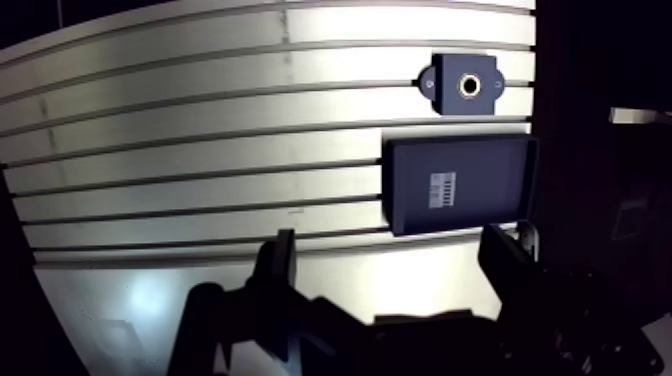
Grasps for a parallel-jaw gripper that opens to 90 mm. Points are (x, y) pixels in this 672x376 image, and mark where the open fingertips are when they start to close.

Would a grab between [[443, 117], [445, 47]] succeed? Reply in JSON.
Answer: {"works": true}

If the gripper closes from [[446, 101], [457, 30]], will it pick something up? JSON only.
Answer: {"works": false, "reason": "finger_hits_object"}

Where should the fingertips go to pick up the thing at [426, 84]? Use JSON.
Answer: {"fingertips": [[463, 117], [464, 47]]}

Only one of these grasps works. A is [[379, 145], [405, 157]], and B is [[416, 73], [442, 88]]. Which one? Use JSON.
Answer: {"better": "A", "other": "misses"}

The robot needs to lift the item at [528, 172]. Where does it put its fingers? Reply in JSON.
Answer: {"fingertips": [[438, 127], [456, 148]]}

